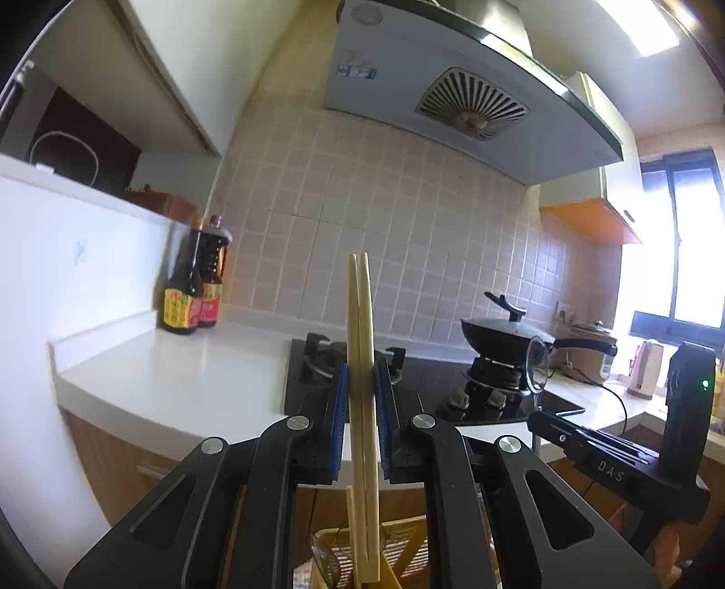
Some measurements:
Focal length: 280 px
- 3D distance between the point at (171, 485) and the point at (334, 323): 32.6 inches
- 3D distance between the chopsticks at (361, 345) and the point at (439, 113): 35.8 inches
- 3D distance between the point at (346, 206) and the point at (368, 248): 6.0 inches
- 3D distance between the point at (278, 418) and the point at (370, 514): 10.2 inches
- farther from lens, the chopsticks at (361, 345) or the point at (439, 113): The point at (439, 113)
- depth to the point at (346, 206): 33.3 inches
- the point at (278, 418) vs the point at (334, 323) farther: The point at (334, 323)
